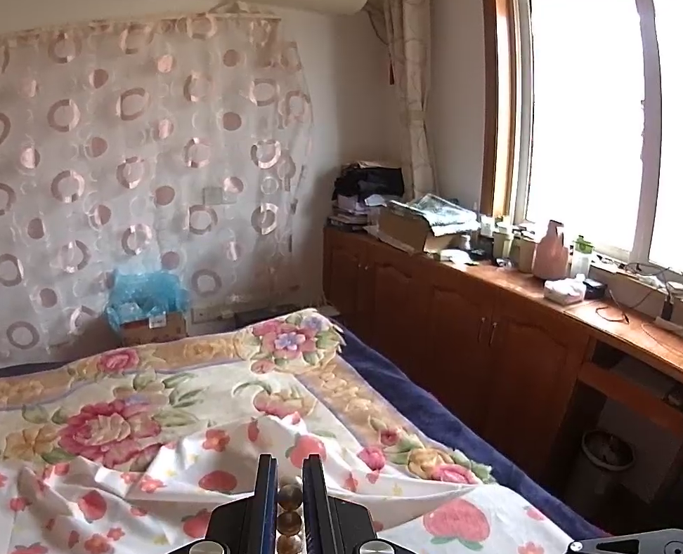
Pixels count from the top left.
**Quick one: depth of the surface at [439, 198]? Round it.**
2.0m

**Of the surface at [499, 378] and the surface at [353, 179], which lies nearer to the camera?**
The surface at [499, 378]

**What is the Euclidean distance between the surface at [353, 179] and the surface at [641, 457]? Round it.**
1.8m

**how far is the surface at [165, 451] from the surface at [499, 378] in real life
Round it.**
1.2m

